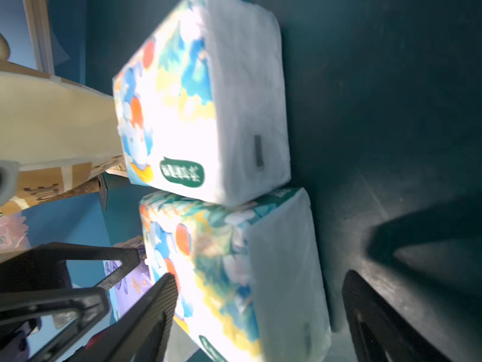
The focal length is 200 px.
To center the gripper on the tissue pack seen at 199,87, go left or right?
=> Left.
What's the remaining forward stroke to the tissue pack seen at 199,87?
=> 31 mm.
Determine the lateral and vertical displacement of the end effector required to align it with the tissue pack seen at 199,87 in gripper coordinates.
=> 24 mm left; 80 mm up.
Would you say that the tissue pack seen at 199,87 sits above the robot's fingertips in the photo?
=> Yes.
